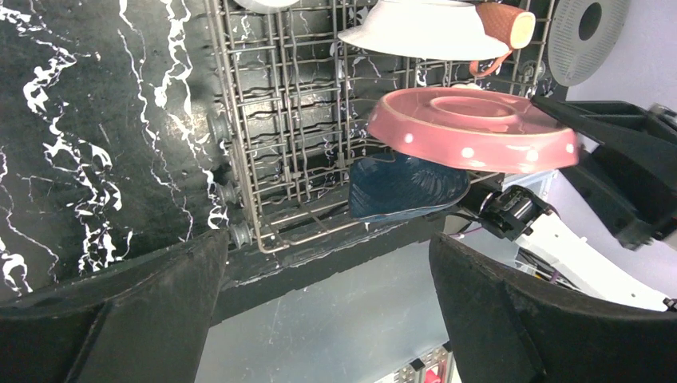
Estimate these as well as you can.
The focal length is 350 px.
The distance from the fingertips to the white bowl at (412,28) is 26.0 cm.
The approach-axis offset between the TCP and the pink dotted plate at (471,129) is 12.4 cm.
The blue plate at (405,187) lies roughly 34.0 cm from the fingertips.
Along the gripper's pointing direction, the rack at (302,87) lies ahead of the fingertips by 29.9 cm.
The lateral move that lines the hand up with the rack at (302,87) is 3.6 cm left.
